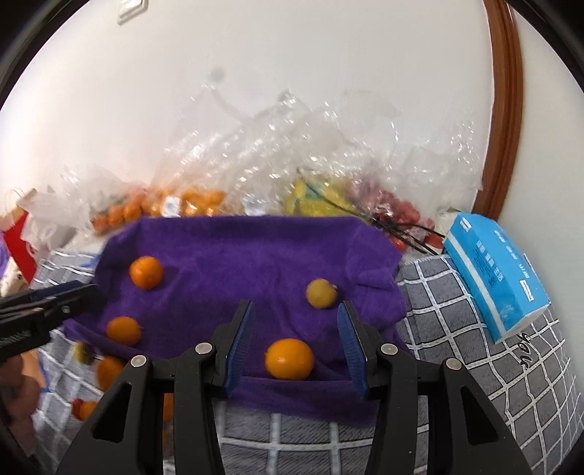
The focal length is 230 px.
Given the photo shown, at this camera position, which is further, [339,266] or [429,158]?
[429,158]

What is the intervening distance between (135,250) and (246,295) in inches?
7.68

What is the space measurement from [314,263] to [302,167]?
5.59 inches

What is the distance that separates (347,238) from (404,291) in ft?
0.30

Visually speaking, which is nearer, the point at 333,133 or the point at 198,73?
the point at 333,133

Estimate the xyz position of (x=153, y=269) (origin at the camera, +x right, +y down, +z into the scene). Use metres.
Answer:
(-0.164, 0.023, 0.219)

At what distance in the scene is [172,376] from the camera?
0.06 metres

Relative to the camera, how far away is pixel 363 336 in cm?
8.1

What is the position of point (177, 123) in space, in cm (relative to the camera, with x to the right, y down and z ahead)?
(-19.3, -20.3, 28.7)

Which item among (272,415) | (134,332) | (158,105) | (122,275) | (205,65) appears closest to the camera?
(272,415)

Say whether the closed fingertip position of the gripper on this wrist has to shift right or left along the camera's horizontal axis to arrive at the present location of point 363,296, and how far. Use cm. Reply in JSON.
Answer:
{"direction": "right", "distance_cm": 5.8}

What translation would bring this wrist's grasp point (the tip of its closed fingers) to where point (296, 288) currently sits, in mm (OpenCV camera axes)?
(-1, 4, 101)

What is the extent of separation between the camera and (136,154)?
1.203ft

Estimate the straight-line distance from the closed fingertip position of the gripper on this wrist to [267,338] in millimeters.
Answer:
74

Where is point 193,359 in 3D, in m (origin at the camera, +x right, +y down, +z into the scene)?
(-0.036, 0.039, 0.067)

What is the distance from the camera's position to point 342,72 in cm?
28.8

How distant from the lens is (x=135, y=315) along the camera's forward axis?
0.19 m

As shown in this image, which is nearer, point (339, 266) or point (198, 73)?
point (339, 266)

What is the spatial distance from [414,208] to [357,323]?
11.09 inches

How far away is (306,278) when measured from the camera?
0.789 ft

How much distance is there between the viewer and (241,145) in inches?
12.86

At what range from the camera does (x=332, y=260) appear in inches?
10.19

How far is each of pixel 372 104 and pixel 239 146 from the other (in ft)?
0.71

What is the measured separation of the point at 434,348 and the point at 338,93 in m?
0.39

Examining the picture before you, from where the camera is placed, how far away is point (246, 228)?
28.5 centimetres

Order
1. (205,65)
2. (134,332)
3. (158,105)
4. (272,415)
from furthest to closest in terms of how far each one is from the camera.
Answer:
(158,105), (205,65), (134,332), (272,415)

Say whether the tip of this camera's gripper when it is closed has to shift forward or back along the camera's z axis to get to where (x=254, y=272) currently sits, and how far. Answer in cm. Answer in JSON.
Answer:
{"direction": "forward", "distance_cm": 12.0}
